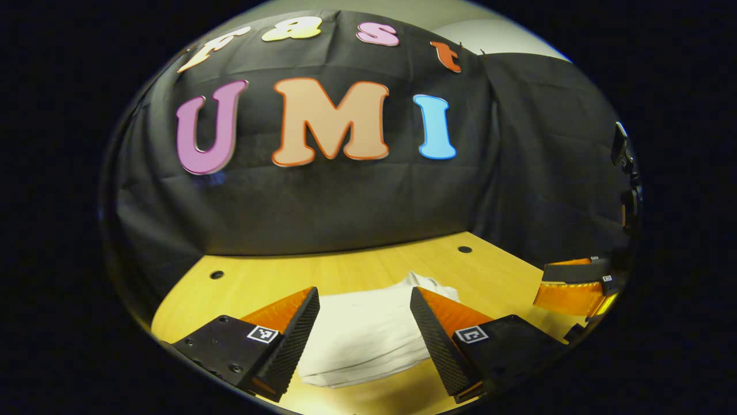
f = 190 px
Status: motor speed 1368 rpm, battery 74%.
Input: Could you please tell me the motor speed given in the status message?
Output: 1368 rpm
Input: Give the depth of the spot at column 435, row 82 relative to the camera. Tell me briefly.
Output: Estimated at 52.6 cm.
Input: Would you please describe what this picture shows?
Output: A fisheye view shows two gripper fingers over a wooden table with a folded pale cloth on it, in front of a black backdrop with colourful letters.
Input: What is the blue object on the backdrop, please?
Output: It is a letter I.
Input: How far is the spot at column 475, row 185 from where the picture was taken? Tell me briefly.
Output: That's 68.5 cm.
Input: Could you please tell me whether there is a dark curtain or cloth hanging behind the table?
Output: Yes, a dark cloth hangs behind the table.
